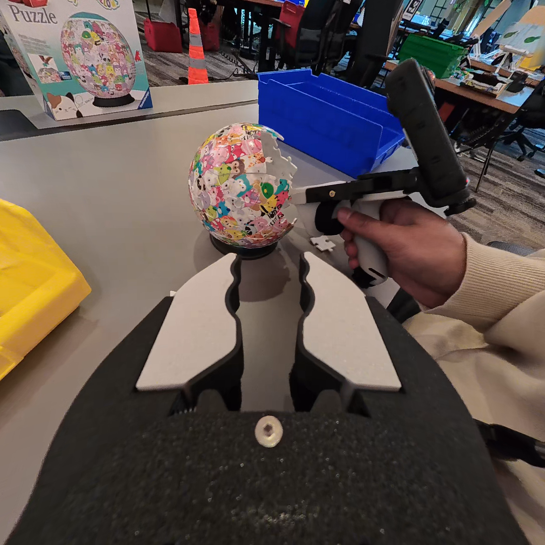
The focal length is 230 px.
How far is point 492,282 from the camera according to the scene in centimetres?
19.8

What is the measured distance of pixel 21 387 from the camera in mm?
171

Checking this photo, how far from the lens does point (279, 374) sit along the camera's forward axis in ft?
0.683

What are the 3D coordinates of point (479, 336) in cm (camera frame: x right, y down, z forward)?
(25.0, 7.7, 27.6)

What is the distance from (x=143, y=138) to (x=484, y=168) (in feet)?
9.715

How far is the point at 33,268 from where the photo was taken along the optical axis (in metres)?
0.191

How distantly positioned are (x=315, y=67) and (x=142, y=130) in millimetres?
3303

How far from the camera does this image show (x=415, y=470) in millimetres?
44

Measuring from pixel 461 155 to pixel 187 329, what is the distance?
12.101 feet

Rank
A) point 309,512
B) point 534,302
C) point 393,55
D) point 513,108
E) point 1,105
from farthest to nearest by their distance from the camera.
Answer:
point 393,55 > point 513,108 > point 1,105 > point 534,302 > point 309,512

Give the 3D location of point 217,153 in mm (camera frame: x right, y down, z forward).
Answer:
(-48, -104, 199)

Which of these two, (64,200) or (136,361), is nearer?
(136,361)

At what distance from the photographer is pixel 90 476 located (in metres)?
0.044

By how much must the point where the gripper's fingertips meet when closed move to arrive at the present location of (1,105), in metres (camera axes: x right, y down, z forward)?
(-0.492, -0.294, 0.273)

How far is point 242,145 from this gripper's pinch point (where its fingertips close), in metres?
0.116

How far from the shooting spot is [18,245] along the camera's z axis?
0.572 feet

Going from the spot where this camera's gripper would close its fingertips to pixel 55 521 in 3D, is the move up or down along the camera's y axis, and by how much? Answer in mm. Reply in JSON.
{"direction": "down", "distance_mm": 51}

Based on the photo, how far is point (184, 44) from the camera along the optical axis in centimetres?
380.4

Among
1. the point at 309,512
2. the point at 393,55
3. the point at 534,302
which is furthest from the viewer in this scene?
the point at 393,55

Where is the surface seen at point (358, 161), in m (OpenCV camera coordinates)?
(0.165, -0.214, 0.440)

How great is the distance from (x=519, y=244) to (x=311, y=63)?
2.760m

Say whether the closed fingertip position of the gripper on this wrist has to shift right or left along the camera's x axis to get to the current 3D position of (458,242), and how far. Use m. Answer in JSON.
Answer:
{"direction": "right", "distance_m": 0.169}

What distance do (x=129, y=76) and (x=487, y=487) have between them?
2.240ft

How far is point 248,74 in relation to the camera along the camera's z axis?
10.771ft

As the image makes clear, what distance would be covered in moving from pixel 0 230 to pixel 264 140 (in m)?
0.213

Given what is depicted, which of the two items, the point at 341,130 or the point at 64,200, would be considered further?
the point at 341,130

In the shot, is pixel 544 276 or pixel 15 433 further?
pixel 544 276
